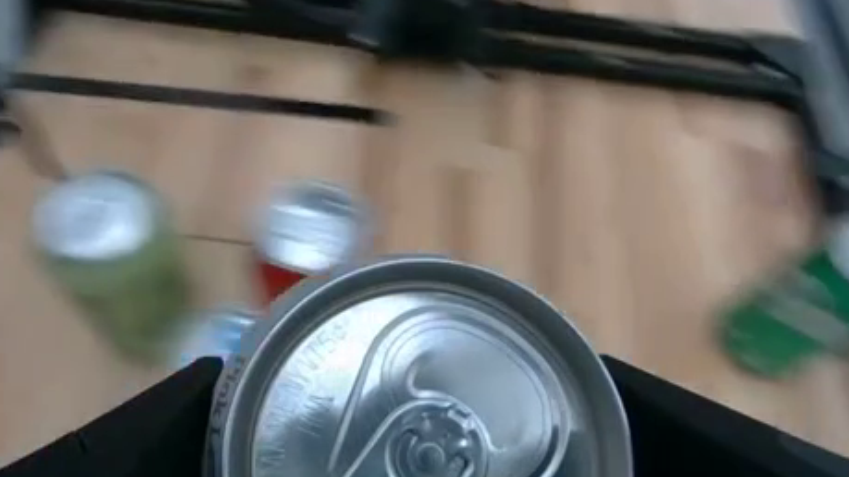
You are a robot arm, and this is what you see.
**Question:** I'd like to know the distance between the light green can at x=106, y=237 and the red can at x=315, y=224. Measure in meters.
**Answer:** about 0.10 m

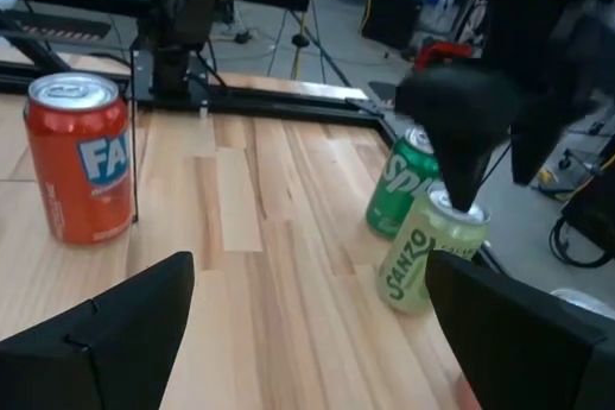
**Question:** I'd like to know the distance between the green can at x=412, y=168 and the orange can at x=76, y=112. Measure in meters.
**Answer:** about 0.31 m

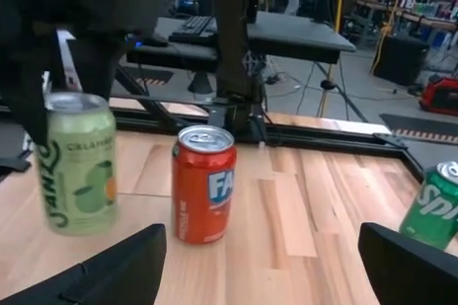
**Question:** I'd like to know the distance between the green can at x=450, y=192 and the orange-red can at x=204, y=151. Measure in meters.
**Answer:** about 0.32 m

